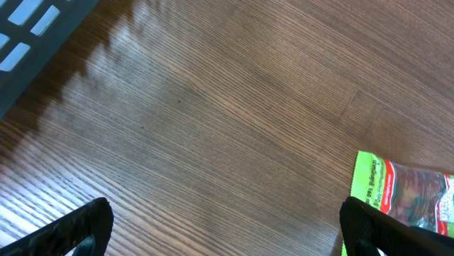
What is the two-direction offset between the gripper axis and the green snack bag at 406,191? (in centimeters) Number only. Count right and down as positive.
21, 11
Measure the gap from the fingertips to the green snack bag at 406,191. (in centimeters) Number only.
27
